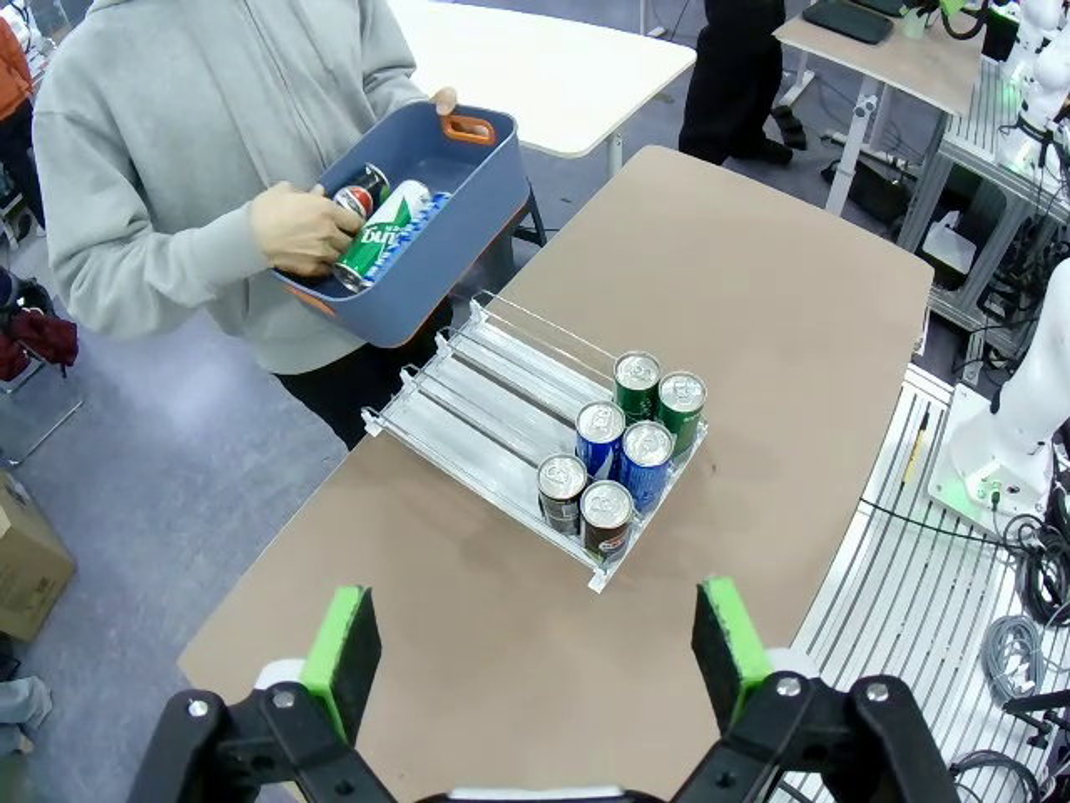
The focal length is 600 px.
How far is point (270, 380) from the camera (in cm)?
198.1
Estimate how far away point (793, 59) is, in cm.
294.8
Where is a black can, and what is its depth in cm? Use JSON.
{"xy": [562, 475], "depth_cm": 60.5}
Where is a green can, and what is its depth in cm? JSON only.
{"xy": [681, 392], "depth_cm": 62.7}
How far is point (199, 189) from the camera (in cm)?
59.1
